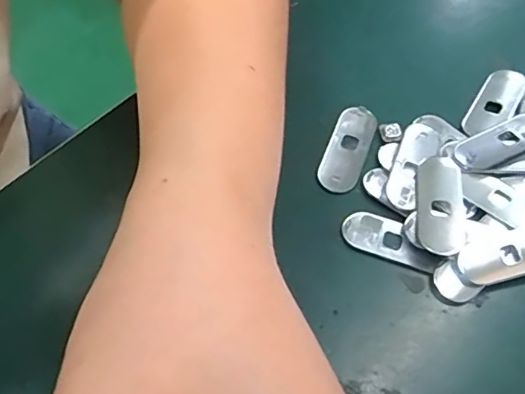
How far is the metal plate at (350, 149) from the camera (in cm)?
24.9
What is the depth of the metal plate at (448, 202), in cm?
22.9
